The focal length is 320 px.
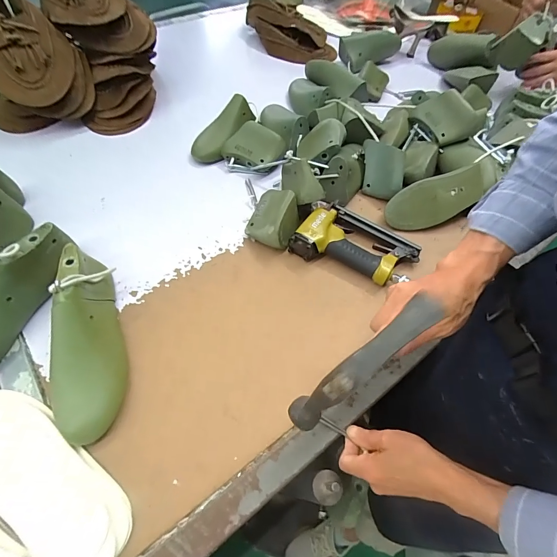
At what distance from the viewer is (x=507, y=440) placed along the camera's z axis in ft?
1.073

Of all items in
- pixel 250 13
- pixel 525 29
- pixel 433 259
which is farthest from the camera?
pixel 250 13

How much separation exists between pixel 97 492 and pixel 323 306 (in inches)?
14.34

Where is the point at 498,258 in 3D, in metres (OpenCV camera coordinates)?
(0.227, -0.020, 0.333)

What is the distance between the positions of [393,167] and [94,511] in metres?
0.669

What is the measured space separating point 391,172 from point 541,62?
22.58 inches

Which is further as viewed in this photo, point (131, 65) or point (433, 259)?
point (131, 65)

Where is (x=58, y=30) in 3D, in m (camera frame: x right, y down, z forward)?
(-0.441, -0.498, 0.648)

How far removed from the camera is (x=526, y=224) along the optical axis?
0.328 metres

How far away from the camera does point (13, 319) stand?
43.5 cm

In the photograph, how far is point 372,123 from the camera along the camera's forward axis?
694 millimetres

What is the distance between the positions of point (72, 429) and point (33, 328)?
17.2cm

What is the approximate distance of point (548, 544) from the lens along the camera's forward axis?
0.859ft

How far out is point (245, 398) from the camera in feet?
1.421

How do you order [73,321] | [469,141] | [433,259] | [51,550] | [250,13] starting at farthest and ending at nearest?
[250,13] > [469,141] > [433,259] > [73,321] > [51,550]

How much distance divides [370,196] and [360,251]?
173mm

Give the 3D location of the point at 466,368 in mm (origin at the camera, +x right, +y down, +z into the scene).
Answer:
(217, 104, 372)

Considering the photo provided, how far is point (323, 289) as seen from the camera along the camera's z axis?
0.526m

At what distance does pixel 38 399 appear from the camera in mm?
409

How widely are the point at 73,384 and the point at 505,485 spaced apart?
18.69 inches

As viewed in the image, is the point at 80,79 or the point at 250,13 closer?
the point at 80,79

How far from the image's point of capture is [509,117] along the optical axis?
0.706 meters

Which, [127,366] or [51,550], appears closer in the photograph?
[51,550]
